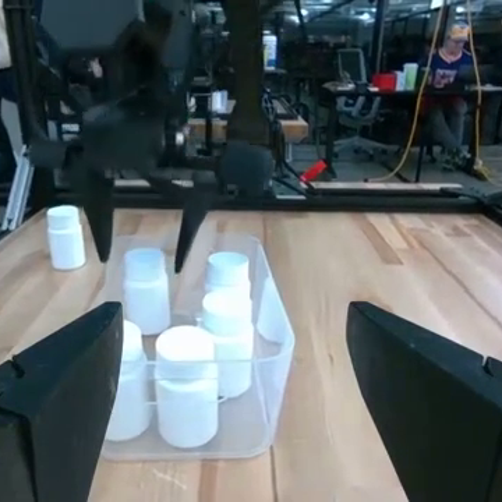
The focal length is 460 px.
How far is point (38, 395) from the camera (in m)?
0.063
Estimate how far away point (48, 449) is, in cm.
6.6
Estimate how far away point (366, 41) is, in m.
3.391
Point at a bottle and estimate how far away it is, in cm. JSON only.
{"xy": [63, 216], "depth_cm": 52.3}
